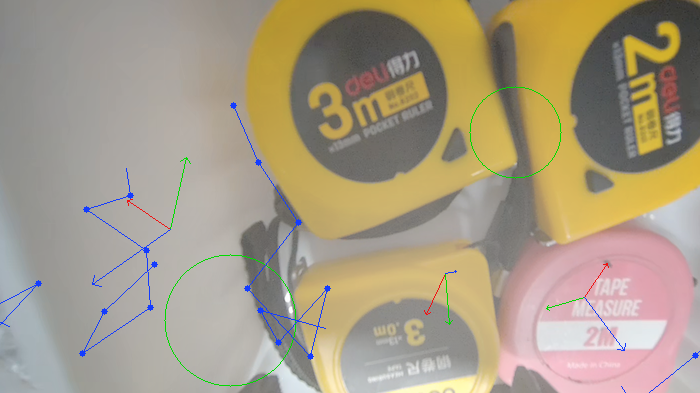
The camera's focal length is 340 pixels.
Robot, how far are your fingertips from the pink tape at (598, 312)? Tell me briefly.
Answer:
The gap is 6.4 cm.
